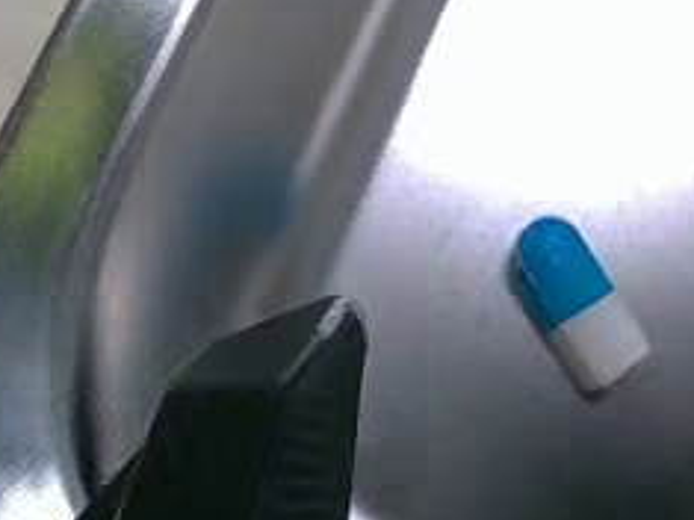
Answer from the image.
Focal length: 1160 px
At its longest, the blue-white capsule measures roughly 1.9 cm.
